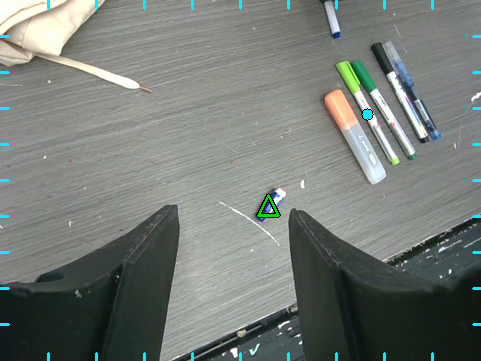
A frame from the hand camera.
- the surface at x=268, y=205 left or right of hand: Right
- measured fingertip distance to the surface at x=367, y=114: 31.9 centimeters
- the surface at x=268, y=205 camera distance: 35.6 centimeters
